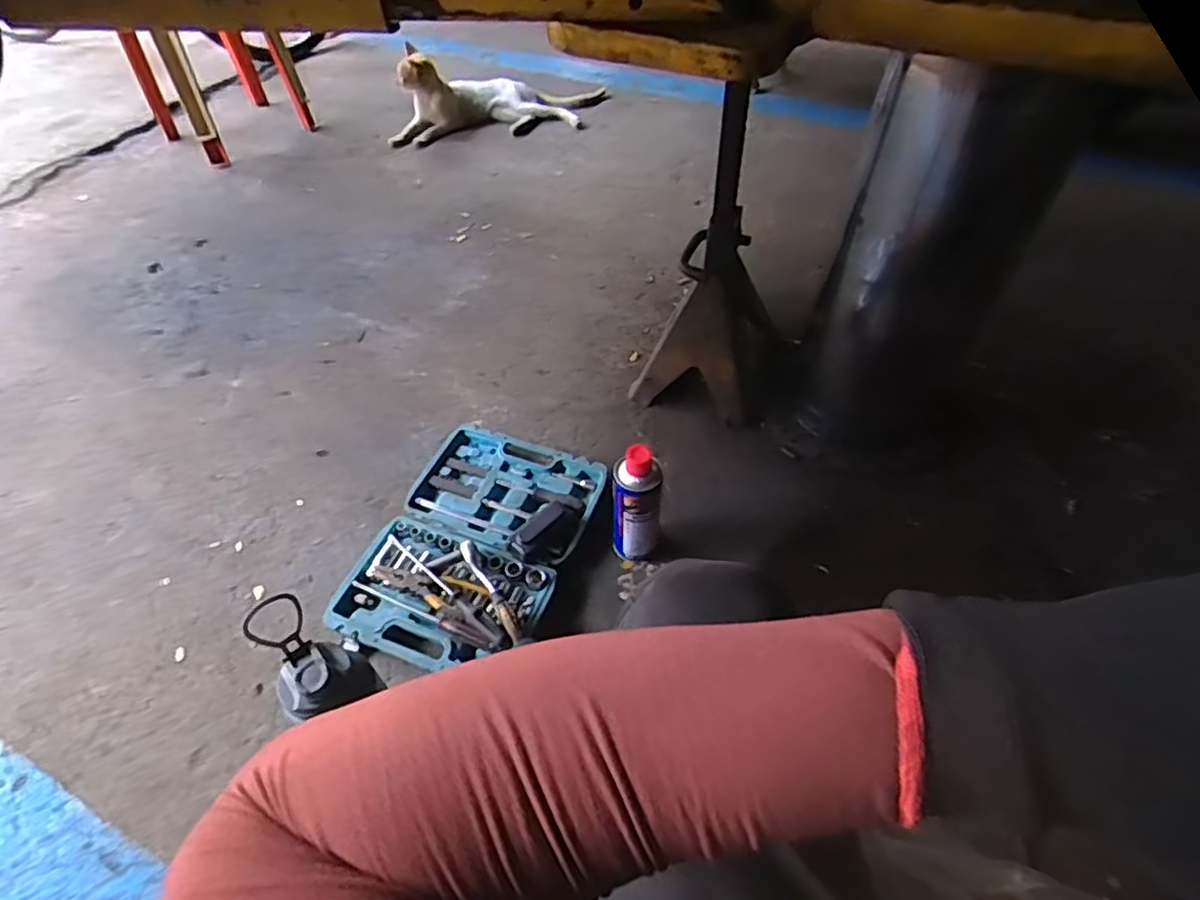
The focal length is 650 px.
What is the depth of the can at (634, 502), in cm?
87.0
